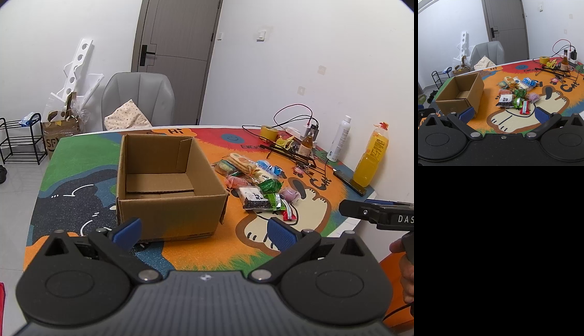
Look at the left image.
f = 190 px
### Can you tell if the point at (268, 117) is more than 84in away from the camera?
no

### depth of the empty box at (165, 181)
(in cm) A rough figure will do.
about 44cm

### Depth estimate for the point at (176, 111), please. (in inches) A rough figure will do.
about 88in

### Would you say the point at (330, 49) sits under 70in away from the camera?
yes

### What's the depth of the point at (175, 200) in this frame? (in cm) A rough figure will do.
about 25cm

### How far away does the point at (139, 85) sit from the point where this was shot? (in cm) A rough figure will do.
about 114cm

